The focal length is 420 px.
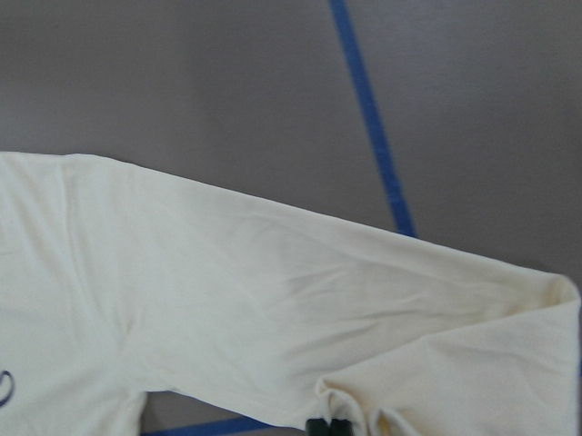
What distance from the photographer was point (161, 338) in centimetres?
30.0

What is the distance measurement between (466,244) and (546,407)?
9.6 centimetres

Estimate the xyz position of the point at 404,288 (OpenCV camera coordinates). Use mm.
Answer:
(68, 43, 254)

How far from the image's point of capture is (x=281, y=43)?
0.28 meters

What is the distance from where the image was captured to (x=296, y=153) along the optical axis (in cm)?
27.7

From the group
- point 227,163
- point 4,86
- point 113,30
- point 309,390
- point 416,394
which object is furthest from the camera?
point 4,86

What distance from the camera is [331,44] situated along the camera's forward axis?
0.27m

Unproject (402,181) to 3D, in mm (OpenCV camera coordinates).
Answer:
(67, -22, 257)

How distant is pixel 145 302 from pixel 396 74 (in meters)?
0.23

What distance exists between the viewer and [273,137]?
28.2cm

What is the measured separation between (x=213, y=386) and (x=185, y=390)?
0.02 m

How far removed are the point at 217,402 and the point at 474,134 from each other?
238 millimetres

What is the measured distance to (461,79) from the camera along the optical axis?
24.9cm

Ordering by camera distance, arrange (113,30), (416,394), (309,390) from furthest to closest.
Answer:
(113,30), (309,390), (416,394)

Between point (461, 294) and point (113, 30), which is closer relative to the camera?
point (461, 294)

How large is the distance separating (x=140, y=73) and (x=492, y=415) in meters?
0.32

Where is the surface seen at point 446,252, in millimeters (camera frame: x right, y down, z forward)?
(91, 21, 247)

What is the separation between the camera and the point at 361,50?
267mm

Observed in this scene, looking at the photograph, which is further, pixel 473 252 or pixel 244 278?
pixel 244 278

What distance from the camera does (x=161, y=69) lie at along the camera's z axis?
0.31 metres

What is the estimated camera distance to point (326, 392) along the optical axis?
215mm

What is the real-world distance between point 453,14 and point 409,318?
0.605ft

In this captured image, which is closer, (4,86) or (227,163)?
(227,163)
